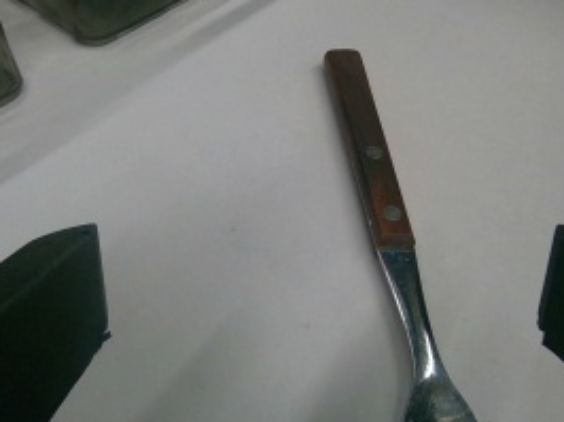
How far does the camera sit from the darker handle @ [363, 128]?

It's roughly 6.7 in from the lens.

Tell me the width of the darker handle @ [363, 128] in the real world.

About 0.5 in across.

